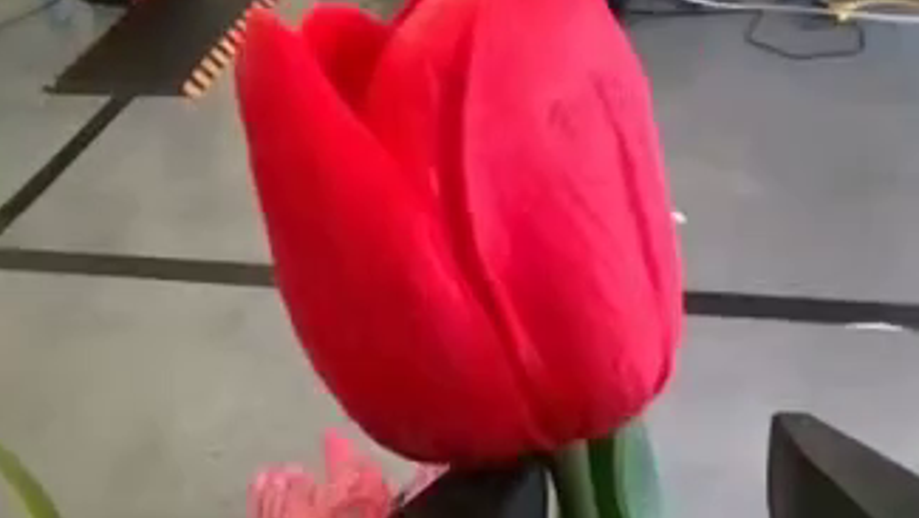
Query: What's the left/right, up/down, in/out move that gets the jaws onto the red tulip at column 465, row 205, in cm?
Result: left by 1.9, up by 3.5 and back by 1.3
